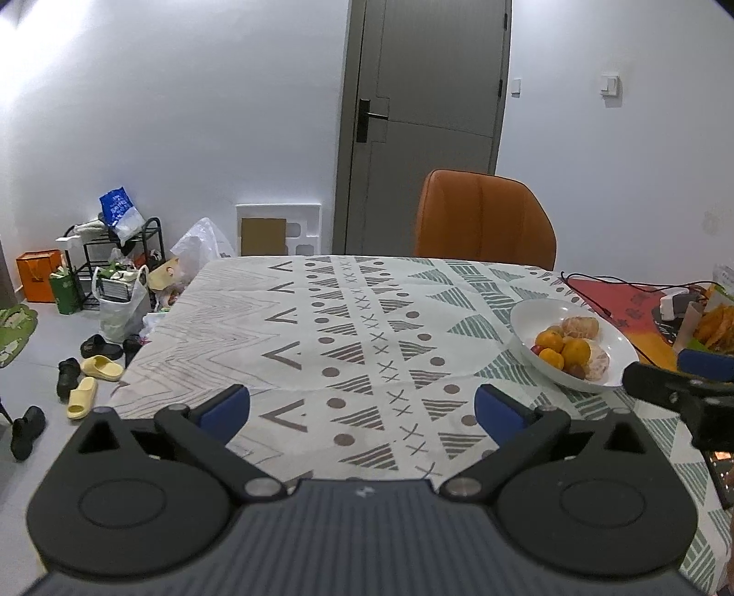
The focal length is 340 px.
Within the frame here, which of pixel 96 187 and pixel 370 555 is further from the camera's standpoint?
pixel 96 187

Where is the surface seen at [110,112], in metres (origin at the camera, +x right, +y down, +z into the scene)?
(-1.434, -1.055, 1.299)

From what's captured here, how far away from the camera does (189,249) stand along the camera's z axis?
1535 millimetres

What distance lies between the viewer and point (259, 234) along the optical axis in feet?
5.728

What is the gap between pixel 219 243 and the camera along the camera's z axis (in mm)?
1609

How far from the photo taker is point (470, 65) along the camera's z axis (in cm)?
149.7

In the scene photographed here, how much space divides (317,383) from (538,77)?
1740 mm

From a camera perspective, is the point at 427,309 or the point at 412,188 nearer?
the point at 427,309

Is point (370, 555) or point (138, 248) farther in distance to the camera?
point (138, 248)

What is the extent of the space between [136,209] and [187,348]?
1710 mm

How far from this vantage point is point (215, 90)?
140.0 centimetres

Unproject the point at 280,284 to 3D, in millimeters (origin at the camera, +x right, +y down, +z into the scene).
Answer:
(-138, -22, 534)

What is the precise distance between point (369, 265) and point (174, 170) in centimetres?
154.1

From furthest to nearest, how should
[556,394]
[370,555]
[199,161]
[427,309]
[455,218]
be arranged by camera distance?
[199,161] → [455,218] → [427,309] → [556,394] → [370,555]

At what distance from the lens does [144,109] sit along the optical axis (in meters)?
1.354

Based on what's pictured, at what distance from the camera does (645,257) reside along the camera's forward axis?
2.761ft

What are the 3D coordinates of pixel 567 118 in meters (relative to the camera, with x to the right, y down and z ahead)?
(0.860, -0.777, 1.140)

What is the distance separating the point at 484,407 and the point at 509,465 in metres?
0.064

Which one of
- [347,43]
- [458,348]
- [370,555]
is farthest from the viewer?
[347,43]

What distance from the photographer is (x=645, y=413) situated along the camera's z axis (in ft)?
1.026

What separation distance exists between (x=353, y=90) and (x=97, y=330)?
1884 mm

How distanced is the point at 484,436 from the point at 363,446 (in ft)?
0.385

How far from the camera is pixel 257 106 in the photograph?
148.4 cm
